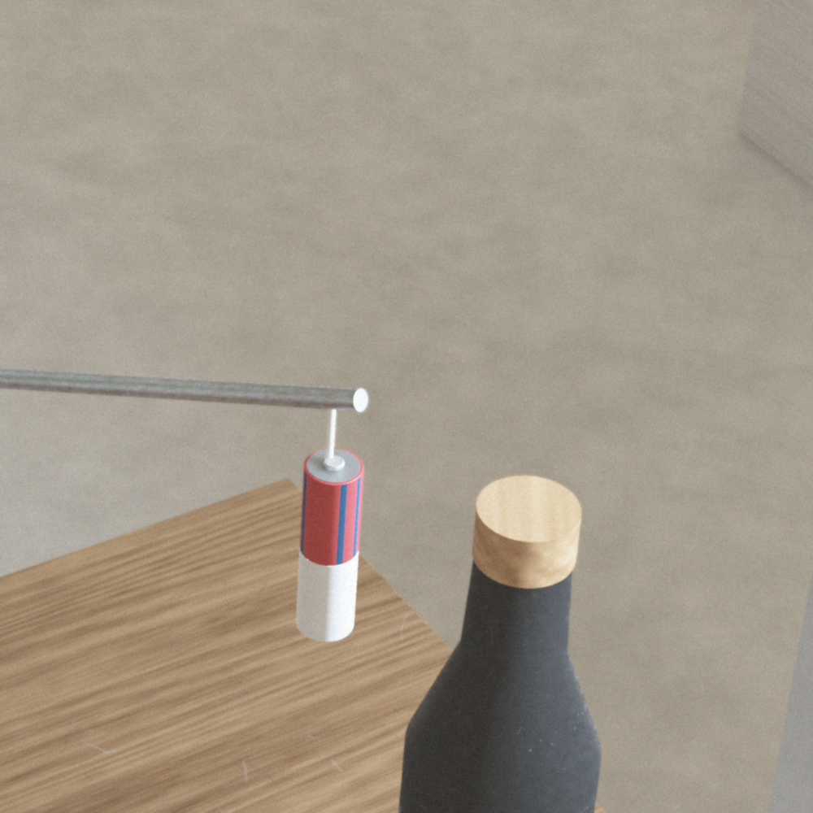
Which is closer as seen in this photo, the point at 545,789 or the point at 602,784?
the point at 545,789

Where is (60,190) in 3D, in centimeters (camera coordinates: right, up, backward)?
(-34.7, 21.7, -294.9)

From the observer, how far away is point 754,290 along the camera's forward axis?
288.0 cm

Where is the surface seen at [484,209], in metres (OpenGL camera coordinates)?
(0.079, 0.199, -2.969)

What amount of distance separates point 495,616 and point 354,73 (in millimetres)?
2366

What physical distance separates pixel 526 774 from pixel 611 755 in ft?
4.894

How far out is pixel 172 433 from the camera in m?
2.641

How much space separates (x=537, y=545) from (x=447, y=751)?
8.0cm

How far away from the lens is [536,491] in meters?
0.841

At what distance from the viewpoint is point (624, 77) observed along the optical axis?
10.487 feet

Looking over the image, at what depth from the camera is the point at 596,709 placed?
238.1cm

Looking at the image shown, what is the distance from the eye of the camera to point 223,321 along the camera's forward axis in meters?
2.785

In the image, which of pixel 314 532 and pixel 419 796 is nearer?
pixel 314 532

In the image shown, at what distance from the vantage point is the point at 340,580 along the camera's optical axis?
71.3 cm

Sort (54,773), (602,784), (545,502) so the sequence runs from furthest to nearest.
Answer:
(602,784) > (54,773) > (545,502)

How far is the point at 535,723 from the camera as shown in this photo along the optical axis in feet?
2.817

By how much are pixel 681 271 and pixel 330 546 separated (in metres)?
2.219
